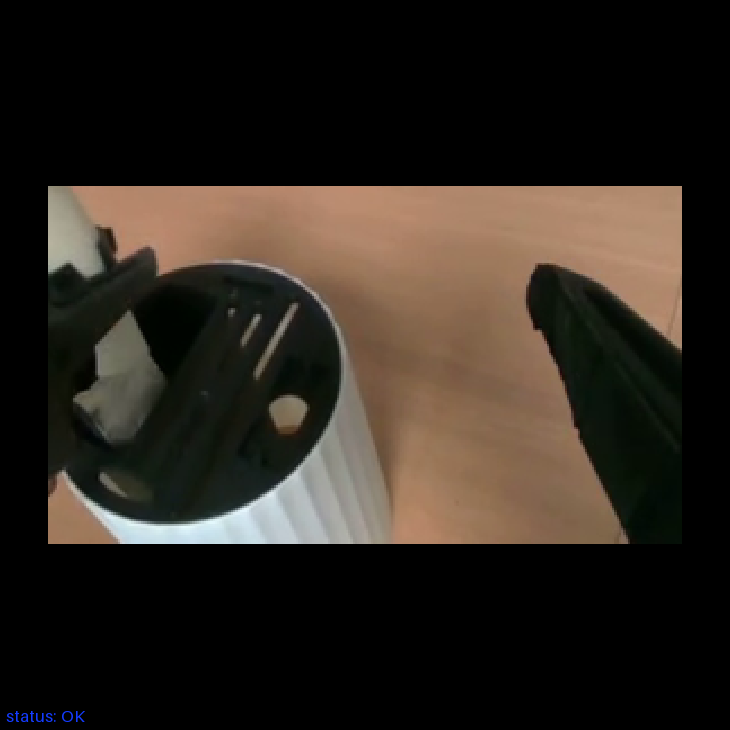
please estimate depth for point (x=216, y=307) About 0.330m.
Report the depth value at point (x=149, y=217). Point (x=149, y=217) sits about 0.680m away.
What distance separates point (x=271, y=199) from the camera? Estimated at 0.670m.
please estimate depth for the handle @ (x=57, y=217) It's about 0.260m away.
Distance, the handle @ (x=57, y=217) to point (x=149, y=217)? My estimate is 0.443m.
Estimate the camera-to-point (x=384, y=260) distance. Estimated at 0.602m.
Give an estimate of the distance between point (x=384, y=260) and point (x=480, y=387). About 0.151m, straight-line.
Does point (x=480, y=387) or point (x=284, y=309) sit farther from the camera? Point (x=480, y=387) is deeper.
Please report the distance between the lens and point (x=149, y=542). 0.279m, roughly.
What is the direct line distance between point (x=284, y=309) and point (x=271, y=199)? 0.379m or so.
